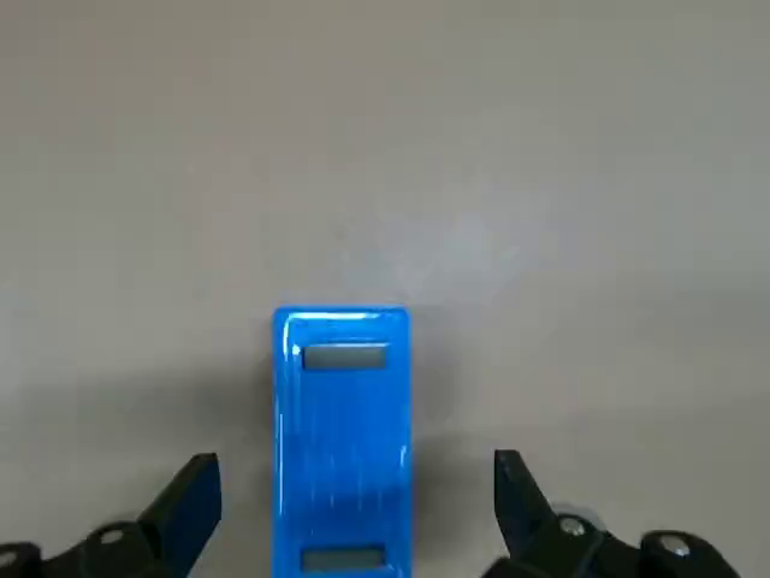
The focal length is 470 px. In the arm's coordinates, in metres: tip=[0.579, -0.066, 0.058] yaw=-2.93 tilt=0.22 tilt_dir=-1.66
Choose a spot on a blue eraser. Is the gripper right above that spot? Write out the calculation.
Blue eraser: pixel (343, 447)
Spot straight below the gripper: (360, 444)
Offset right in the image ≈ -0.005 m
Offset up in the image ≈ -0.001 m
Image right, in the arm's axes = (cos(yaw), sin(yaw)) = (cos(-2.93), sin(-2.93)) = (-0.978, -0.210)
Image up, in the arm's axes = (-sin(yaw), cos(yaw)) = (0.210, -0.978)
Move = offset right × image right + offset up × image up = -0.005 × (-0.978, -0.210) + (-0.001) × (0.210, -0.978) = (0.005, 0.002) m
Goal = tip + move = (0.579, -0.066) + (0.005, 0.002) = (0.584, -0.064) m
Distance to move = √(0.005² + 0.002²) = 0.005 m
Lined up (within 0.02 m)? 0.005 < 0.02, so yes
